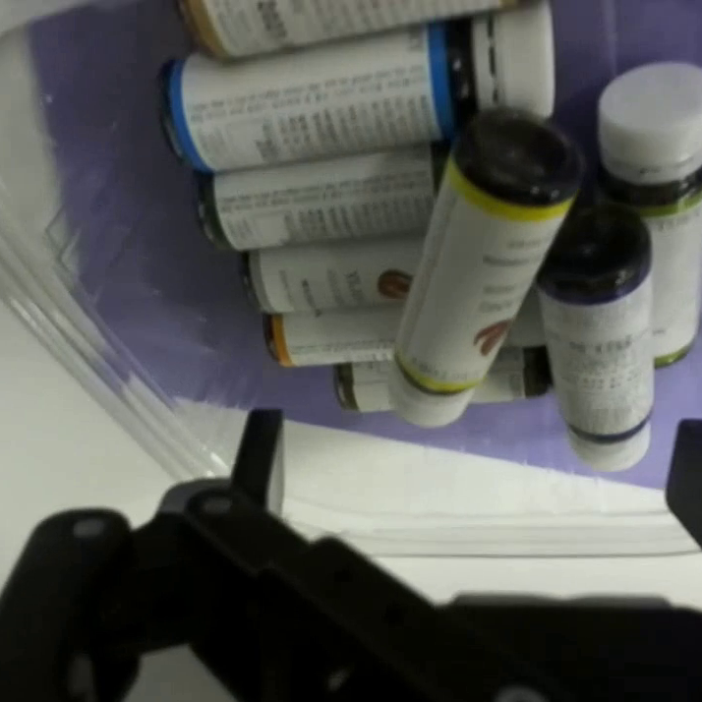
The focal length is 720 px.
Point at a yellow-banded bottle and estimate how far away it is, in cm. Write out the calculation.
Location: (484, 276)
Endpoints: (425, 244), (526, 295)
Apparent span = √((526 − 425)² + (295 − 244)²) = 113 px
Actual span ≈ 2.3 cm
Depth = focal length × actual span ÷ apparent span = 720 × 2.3 ÷ 113 = 14.7 cm
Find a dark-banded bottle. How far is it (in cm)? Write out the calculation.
Location: (596, 355)
Endpoints: (546, 340), (650, 337)
Apparent span = √((650 − 546)² + (340 − 337)²) = 104 px
Actual span ≈ 2.2 cm
Depth = focal length × actual span ÷ apparent span = 720 × 2.2 ÷ 104 = 15.2 cm
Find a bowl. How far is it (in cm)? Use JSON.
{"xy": [47, 319], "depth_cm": 25.1}
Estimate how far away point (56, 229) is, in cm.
21.3
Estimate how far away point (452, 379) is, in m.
0.164
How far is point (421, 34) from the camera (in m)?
0.131
